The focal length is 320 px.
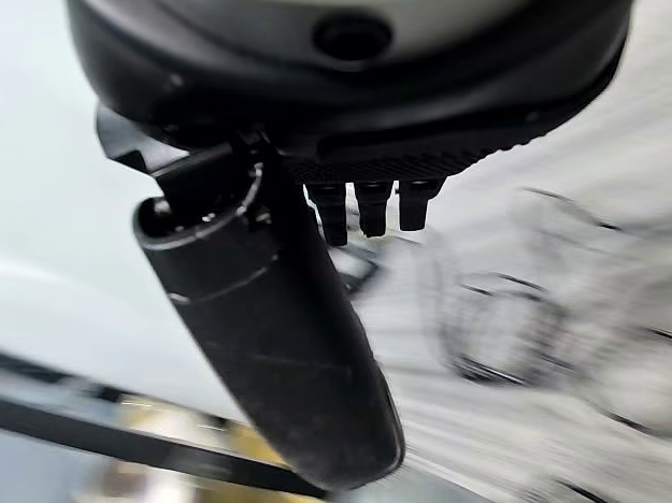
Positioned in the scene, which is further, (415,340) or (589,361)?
(415,340)

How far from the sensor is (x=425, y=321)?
1.892ft

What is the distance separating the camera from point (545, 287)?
0.427m

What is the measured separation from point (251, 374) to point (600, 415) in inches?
15.24

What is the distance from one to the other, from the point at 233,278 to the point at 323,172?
1.12 inches

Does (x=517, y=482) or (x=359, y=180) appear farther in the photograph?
(x=517, y=482)

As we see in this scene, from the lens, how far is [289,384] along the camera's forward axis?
74mm

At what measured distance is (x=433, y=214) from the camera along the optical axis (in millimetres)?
731

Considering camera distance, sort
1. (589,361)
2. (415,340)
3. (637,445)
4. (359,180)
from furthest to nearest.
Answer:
(415,340), (589,361), (637,445), (359,180)

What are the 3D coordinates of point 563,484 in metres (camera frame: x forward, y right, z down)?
(0.307, 0.216, 0.221)

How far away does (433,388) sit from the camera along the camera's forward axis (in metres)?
0.488

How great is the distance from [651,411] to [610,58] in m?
0.372

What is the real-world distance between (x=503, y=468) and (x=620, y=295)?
227mm

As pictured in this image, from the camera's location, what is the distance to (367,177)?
0.074m

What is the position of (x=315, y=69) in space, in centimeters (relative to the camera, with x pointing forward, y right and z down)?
(4.8, -0.3, -2.6)

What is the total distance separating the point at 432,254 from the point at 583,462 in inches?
15.96

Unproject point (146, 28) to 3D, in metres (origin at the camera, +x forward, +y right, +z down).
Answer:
(0.043, -0.025, -0.029)

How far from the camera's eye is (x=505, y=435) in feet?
1.226

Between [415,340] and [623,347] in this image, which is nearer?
[623,347]

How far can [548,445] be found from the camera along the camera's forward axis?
0.334 m

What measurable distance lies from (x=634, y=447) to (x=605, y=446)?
2.3 centimetres

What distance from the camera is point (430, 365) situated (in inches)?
20.30

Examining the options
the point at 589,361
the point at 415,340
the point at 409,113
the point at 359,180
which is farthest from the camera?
the point at 415,340
